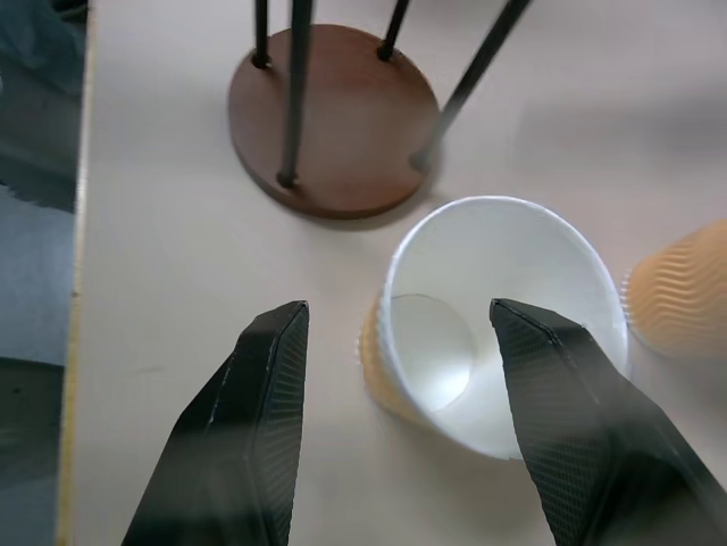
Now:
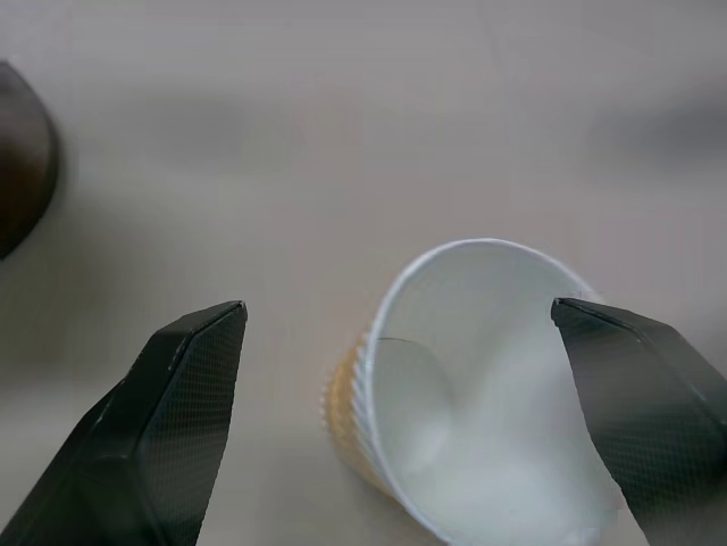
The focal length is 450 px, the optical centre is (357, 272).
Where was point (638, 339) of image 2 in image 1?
on the gripper
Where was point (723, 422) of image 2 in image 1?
on the gripper
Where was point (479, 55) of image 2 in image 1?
[695, 37]
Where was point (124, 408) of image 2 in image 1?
on the gripper
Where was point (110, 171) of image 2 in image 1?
[448, 135]
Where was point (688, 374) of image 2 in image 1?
on the gripper
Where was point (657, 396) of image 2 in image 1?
on the gripper
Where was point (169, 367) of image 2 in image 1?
on the gripper
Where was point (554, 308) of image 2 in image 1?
on the gripper
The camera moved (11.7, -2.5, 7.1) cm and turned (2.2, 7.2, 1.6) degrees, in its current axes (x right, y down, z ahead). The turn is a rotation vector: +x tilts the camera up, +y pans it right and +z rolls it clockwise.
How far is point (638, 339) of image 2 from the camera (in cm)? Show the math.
In image 1: it moves with the camera, so can't triangulate
Depth by eye ≈ 7.3 cm
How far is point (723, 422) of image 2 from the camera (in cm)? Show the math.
In image 1: it moves with the camera, so can't triangulate
Depth by eye ≈ 5.8 cm
